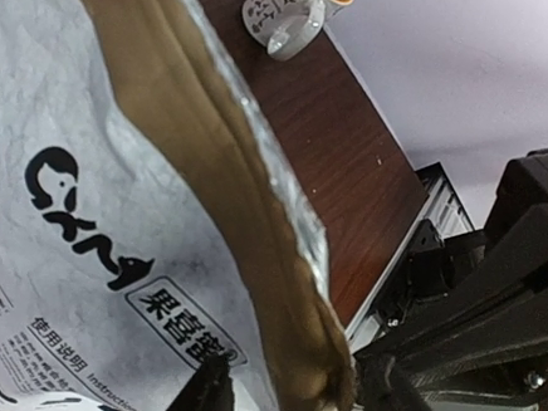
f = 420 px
Along the line the hand is pointing, how far ahead of the fingertips does the white mug at (288, 10) lie? Answer in a sentence. -> The forward offset of the white mug at (288, 10) from the gripper's fingertips along the tool axis is 41.7 centimetres.
For alignment with the white mug at (288, 10), would you move the gripper left or right? Answer in a sentence. -> Relative to my fingers, the white mug at (288, 10) is on my left.
